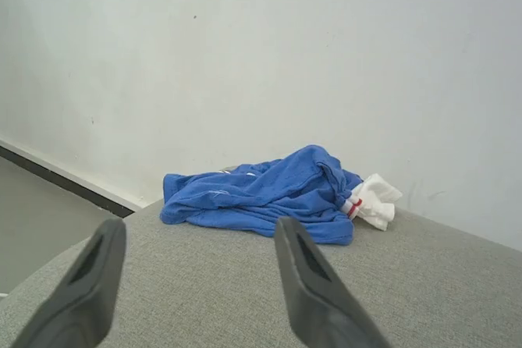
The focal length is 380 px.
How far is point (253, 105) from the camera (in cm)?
82.4
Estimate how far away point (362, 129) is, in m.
0.72
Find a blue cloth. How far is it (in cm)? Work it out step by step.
Pixel: (297, 186)
Endpoints: (167, 175), (347, 197)
Apparent size = sqrt((347 - 167)**2 + (197 - 175)**2) = 181 px
Real size ~ 22.8 cm
Distance from the camera = focal length * real size / apparent size = 380 * 22.8 / 181 = 47.9 cm
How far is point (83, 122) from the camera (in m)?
1.16
